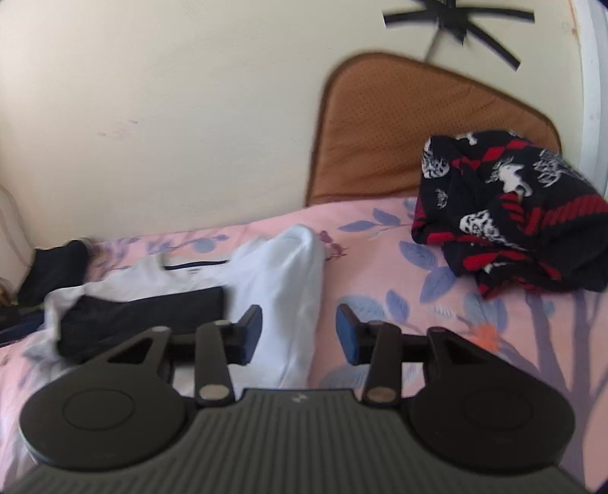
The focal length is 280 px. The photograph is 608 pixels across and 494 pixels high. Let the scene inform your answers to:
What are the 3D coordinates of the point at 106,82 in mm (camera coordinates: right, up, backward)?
(-286, 243, -296)

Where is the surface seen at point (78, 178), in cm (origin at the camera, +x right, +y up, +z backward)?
(-41.3, 12.6, -40.1)

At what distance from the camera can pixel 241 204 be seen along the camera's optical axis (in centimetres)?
40.1

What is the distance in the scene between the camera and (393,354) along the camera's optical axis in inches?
2.88

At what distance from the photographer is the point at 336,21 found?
240mm

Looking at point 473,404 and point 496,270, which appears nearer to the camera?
point 473,404

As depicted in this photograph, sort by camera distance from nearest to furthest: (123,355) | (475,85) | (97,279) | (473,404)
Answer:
(473,404)
(123,355)
(475,85)
(97,279)

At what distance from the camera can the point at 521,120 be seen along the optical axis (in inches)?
9.66

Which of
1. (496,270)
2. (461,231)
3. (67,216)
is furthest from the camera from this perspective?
(67,216)

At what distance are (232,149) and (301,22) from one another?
0.186m

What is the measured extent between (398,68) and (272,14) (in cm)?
15.5

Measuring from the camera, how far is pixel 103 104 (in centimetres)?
31.7

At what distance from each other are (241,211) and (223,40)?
0.242m

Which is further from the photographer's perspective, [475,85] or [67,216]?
[67,216]

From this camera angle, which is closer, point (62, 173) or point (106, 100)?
point (106, 100)

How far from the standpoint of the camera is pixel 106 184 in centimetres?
40.3

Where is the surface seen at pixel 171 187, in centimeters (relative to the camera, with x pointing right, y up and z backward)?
(-19.4, 8.9, -39.5)

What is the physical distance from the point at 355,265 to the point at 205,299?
0.134 metres

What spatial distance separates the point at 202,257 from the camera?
35.1 centimetres

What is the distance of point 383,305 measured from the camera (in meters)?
0.202

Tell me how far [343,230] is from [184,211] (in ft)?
0.852

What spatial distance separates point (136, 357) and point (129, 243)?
17.72 inches

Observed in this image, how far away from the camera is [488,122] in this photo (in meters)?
0.256
